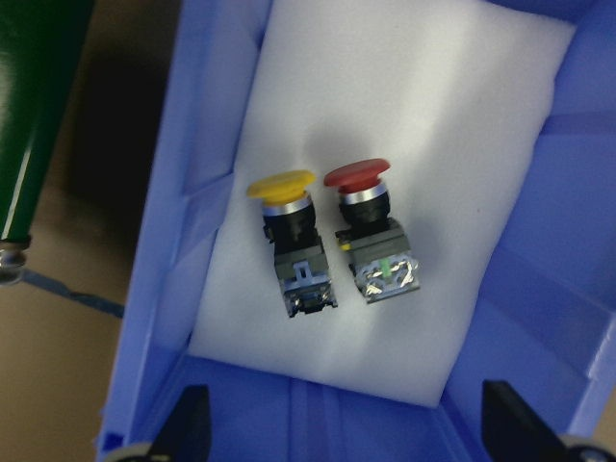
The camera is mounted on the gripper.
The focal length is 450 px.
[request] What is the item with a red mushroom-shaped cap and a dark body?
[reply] a push-button switch
[request] In this picture, how far from the camera is the point at <11, 31>?
[reply] 0.217 metres.
[request] Estimate how far from the lens the point at <397, 257> is.
[reply] 0.249 metres.
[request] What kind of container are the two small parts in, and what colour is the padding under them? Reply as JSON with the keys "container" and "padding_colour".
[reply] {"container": "blue bin", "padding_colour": "white"}
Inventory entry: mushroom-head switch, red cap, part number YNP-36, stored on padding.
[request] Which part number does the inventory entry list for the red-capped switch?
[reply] YNP-36
[request] Is the point at <99, 370> nearer the camera than the yellow button at <290, 242>, or is it the reverse?
[reply] The yellow button at <290, 242>.
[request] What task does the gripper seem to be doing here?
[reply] It seems to be picking or placing push-button switches in a bin.
[request] What's the distance to the red button at <371, 236> from the camera position?
[reply] 0.251 metres.
